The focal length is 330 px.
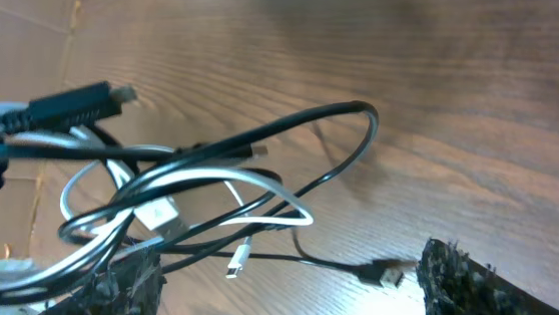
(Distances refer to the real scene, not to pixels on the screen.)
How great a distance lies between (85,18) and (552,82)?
2.902 feet

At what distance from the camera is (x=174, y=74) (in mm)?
470

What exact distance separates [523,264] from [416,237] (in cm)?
6.3

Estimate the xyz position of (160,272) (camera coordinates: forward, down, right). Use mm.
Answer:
(97, 34, -36)

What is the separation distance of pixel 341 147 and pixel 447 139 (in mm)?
84

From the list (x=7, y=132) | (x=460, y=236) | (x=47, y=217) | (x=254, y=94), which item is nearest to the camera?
(x=7, y=132)

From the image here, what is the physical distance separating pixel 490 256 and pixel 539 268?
0.080ft

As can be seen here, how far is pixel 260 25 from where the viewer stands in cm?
36.3

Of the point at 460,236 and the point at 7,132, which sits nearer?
the point at 7,132

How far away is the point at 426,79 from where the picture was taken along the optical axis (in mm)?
239

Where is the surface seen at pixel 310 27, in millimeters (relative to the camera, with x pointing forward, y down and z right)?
(317, -126, 30)

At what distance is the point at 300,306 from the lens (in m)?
0.287

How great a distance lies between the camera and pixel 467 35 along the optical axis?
0.224 m

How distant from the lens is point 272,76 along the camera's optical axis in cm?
34.2

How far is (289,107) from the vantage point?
1.057 feet

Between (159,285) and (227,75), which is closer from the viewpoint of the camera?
(159,285)

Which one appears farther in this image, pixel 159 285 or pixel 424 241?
pixel 424 241

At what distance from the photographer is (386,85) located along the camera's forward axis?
0.259 meters

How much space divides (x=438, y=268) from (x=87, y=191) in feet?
2.266

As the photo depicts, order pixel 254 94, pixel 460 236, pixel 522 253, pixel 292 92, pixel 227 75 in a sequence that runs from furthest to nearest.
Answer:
pixel 227 75 > pixel 254 94 > pixel 292 92 > pixel 460 236 > pixel 522 253

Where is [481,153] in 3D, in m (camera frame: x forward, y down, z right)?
(0.210, -0.002, 0.132)

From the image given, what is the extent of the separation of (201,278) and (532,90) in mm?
356

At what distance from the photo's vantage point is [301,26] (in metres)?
0.325
